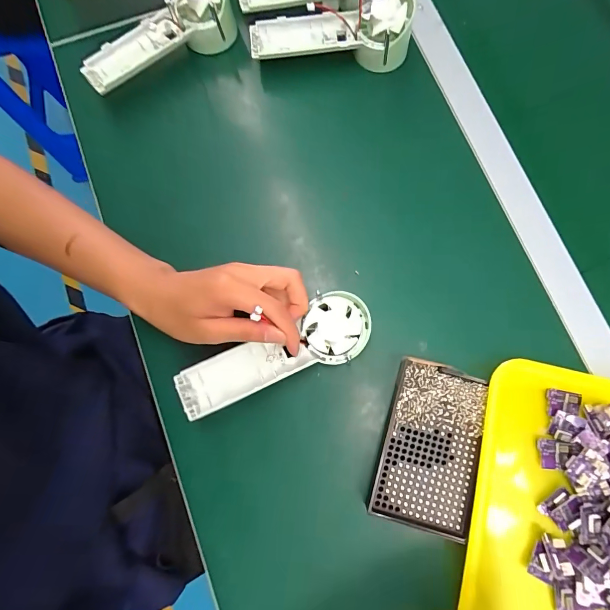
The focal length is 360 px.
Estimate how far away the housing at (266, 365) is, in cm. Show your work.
Edges: (175, 389), (369, 314)
Actual span ≈ 18.6 cm
Span in pixels = √((369 - 175)² + (389 - 314)²) = 208 px
Distance = focal length · actual span / span in pixels = 360 · 18.6 / 208 = 32.2 cm
